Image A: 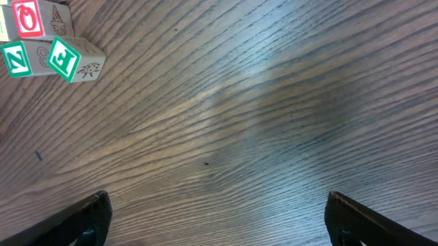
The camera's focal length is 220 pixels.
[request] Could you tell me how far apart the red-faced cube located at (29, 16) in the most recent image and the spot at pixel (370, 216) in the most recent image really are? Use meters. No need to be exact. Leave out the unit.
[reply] 0.27
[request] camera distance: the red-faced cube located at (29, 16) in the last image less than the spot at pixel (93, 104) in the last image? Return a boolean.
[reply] true
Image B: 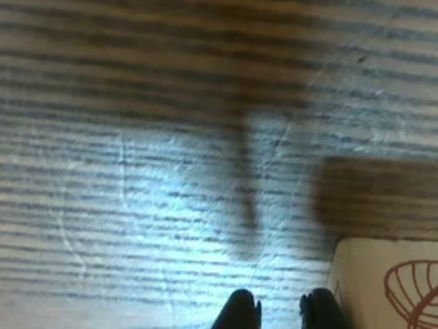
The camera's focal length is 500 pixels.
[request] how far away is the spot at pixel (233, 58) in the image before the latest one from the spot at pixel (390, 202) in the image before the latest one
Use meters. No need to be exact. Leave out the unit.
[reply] 0.17
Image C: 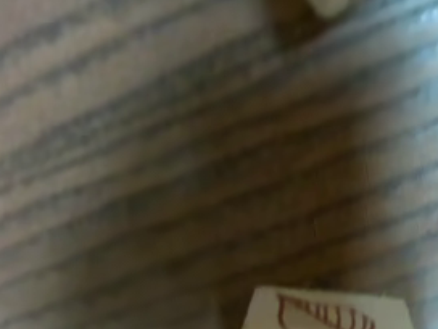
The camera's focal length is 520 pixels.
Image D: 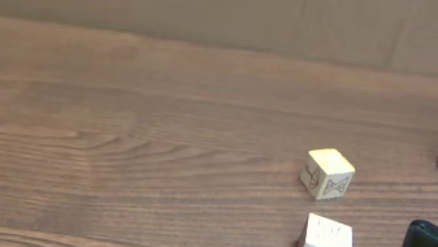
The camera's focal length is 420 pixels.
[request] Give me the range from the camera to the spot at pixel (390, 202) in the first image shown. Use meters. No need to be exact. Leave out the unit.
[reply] 0.18
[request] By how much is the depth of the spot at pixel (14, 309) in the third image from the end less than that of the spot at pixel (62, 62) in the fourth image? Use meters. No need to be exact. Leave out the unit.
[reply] 0.38
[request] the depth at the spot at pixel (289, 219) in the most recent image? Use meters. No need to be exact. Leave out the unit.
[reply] 0.35
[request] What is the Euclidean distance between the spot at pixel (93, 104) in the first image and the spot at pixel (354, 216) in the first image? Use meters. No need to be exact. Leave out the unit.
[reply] 0.24
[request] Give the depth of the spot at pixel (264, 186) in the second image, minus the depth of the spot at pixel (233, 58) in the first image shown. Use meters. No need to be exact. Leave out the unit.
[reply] -0.08
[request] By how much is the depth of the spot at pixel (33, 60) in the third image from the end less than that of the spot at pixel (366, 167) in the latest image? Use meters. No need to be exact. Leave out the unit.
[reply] 0.35
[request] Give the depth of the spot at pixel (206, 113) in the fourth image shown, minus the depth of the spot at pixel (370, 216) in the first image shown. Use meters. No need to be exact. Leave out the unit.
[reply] 0.39
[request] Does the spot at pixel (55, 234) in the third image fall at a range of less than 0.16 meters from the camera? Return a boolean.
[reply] true
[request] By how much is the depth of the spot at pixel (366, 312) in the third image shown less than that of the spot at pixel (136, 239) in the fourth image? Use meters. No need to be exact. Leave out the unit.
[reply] 0.21
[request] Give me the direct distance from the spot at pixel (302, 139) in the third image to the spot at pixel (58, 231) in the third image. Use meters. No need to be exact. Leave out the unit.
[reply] 0.05
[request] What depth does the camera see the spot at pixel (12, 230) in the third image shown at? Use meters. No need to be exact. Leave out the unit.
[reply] 0.12
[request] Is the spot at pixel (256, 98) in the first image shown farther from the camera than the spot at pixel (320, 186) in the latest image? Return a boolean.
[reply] false
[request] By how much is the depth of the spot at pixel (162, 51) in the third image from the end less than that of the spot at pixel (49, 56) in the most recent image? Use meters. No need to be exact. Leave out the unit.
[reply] 0.42
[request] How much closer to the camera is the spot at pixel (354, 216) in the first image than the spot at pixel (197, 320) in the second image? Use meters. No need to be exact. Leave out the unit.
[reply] 0.04
